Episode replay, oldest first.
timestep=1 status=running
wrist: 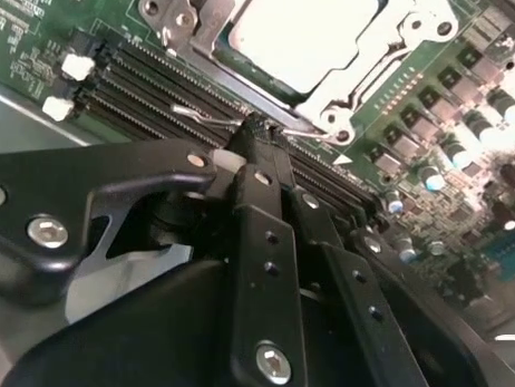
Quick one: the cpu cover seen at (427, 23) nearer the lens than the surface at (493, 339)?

yep

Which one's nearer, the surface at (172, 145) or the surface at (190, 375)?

surface at (190, 375)

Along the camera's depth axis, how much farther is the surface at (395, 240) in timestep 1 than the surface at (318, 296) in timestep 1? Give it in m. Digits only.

0.131

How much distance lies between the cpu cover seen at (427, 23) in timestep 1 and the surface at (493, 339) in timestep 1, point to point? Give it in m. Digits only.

0.149

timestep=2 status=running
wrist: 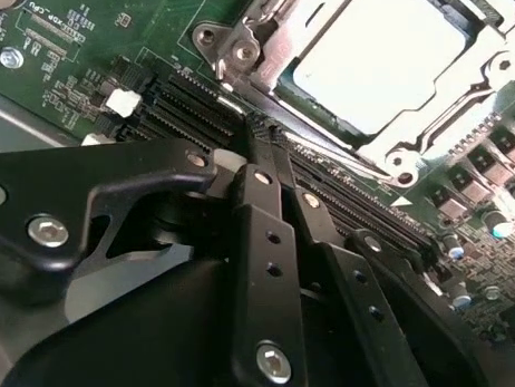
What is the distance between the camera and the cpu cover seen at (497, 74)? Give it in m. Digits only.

0.146

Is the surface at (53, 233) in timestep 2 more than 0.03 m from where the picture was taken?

yep

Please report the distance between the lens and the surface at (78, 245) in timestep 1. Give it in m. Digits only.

0.069

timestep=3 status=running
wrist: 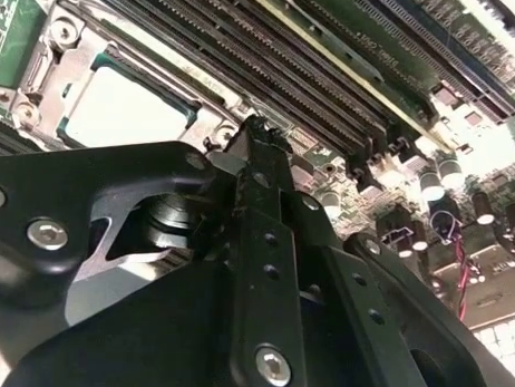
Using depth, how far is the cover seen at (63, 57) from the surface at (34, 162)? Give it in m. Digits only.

0.089

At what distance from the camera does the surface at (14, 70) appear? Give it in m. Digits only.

0.166

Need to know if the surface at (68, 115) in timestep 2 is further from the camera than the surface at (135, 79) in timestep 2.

yep

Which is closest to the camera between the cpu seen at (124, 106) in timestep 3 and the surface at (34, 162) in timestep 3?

surface at (34, 162) in timestep 3

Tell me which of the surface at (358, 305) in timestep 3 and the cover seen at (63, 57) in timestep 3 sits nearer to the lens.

surface at (358, 305) in timestep 3

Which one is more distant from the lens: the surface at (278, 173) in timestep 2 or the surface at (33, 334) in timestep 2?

surface at (278, 173) in timestep 2

